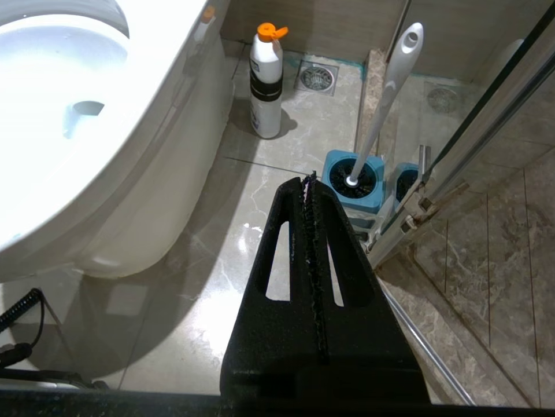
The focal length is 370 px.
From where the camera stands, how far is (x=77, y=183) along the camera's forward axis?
1.057 feet

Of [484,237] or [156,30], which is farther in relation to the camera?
[484,237]

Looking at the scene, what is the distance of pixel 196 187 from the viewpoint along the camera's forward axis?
28.00 inches

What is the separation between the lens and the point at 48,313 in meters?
0.662

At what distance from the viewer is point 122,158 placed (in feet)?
1.178

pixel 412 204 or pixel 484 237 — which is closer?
pixel 412 204

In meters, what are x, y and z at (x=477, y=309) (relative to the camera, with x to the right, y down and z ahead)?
(0.333, 0.169, 0.630)

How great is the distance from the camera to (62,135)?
1.826 feet

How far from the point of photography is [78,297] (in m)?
0.673

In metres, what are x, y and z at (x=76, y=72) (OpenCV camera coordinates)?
(-0.307, -0.207, 0.555)

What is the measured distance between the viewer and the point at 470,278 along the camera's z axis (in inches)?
25.68

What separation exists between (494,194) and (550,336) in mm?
258

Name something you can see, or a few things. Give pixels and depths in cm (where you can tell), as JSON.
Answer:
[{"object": "orange cap", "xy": [266, 32], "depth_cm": 59.0}, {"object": "brush holder", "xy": [354, 180], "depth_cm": 57.0}, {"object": "glass shower partition", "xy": [502, 105]}, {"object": "bowl", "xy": [11, 115], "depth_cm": 50.9}]

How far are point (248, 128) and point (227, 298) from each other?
1.186 ft

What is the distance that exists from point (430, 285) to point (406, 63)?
1.322 ft

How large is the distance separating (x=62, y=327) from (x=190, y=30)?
560 millimetres

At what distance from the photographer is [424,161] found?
1.383 ft

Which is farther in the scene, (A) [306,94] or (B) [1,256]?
(A) [306,94]
